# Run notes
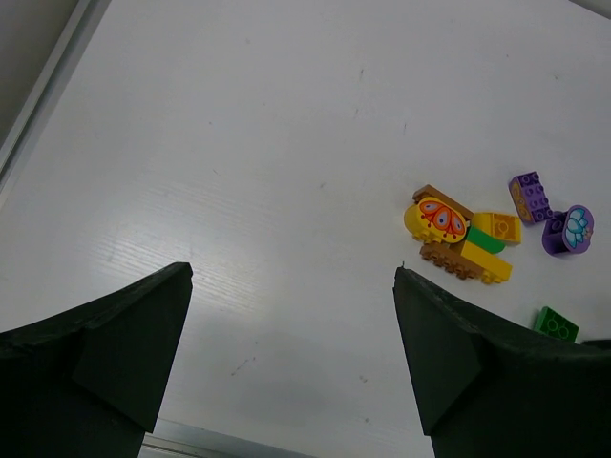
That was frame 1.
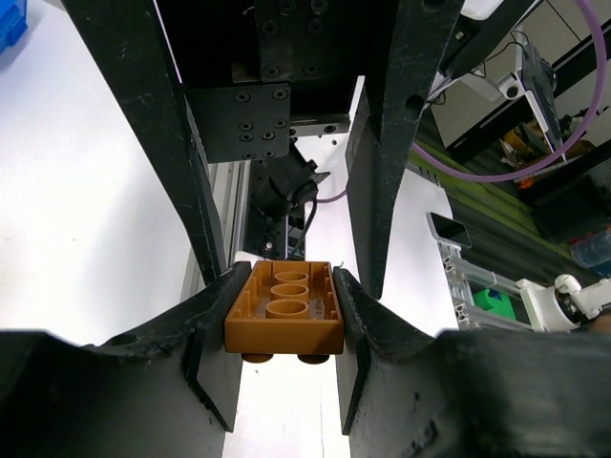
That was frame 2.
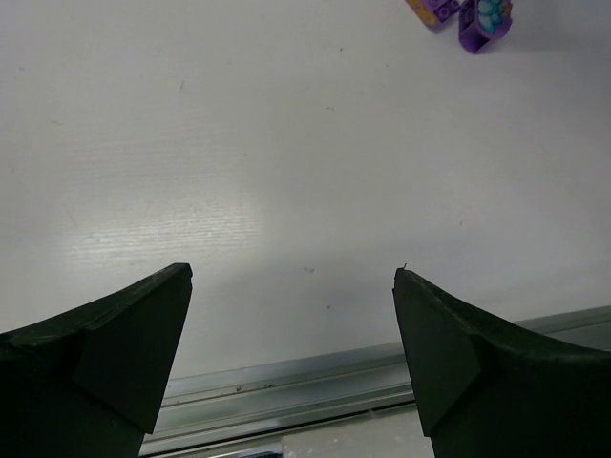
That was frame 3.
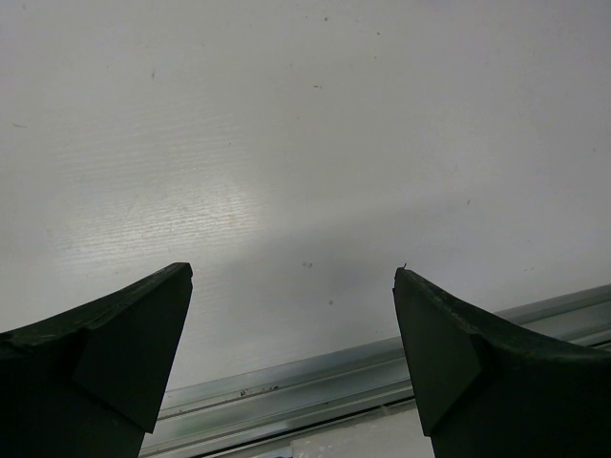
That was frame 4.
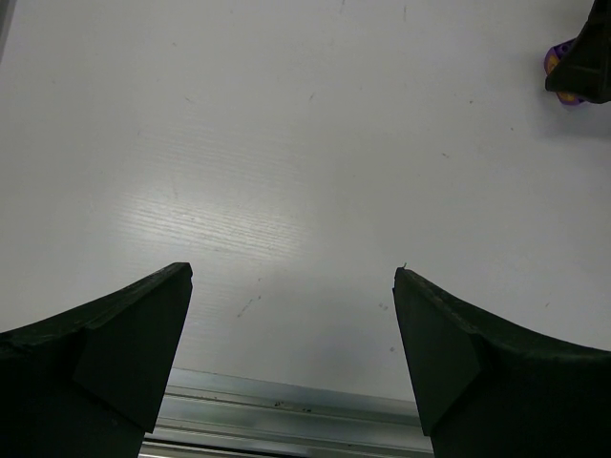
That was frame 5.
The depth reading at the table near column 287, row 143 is thirty-six centimetres.
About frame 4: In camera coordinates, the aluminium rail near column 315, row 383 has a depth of thirty-four centimetres.
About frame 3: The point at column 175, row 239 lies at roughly thirty-four centimetres from the camera.
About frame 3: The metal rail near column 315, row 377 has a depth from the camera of thirty-six centimetres.
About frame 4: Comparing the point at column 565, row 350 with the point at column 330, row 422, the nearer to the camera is the point at column 565, row 350.
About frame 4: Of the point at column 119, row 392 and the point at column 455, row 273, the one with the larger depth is the point at column 455, row 273.
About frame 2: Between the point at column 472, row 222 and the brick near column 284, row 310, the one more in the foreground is the brick near column 284, row 310.
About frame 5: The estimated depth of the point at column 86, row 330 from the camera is eight centimetres.
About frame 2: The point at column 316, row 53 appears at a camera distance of thirteen centimetres.
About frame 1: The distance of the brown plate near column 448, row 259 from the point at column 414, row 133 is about sixteen centimetres.
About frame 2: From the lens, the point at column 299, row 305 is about twelve centimetres away.
